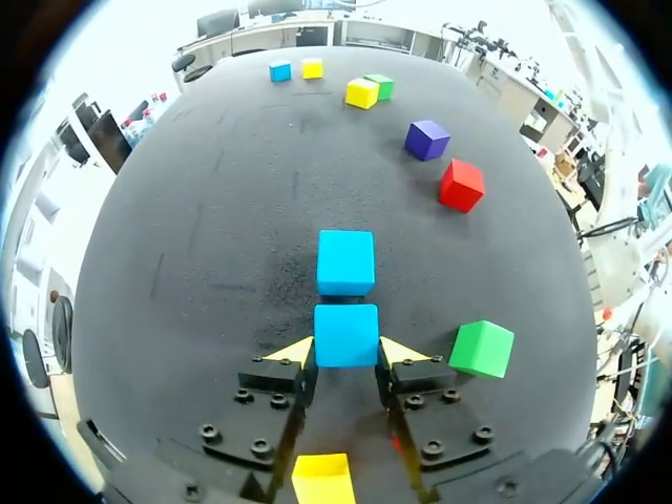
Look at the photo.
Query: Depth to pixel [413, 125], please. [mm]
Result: roughly 181 mm
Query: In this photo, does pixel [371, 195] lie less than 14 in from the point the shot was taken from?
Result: yes
